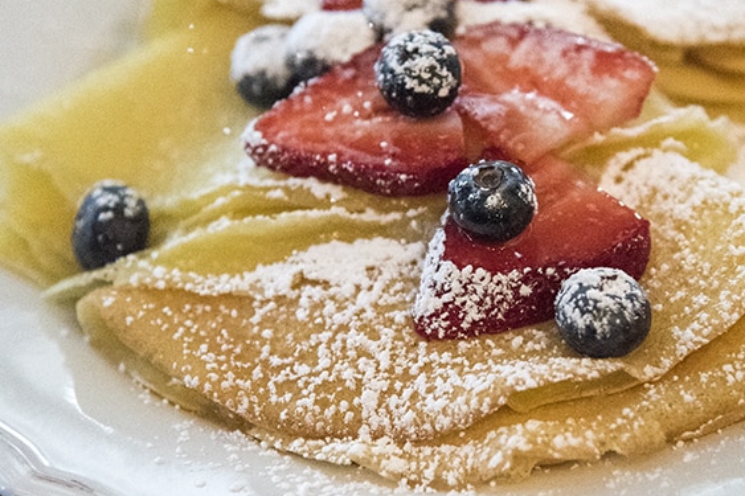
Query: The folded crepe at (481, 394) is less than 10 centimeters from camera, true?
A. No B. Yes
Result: A
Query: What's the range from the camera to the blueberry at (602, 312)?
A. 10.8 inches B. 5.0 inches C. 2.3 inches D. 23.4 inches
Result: A
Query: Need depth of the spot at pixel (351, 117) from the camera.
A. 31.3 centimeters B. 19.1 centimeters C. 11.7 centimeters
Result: A
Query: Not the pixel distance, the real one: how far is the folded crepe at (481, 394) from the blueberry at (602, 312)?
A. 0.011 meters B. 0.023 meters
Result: B
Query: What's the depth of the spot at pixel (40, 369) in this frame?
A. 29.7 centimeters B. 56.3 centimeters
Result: A
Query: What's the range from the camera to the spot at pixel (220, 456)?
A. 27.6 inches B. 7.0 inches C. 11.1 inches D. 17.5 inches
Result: C
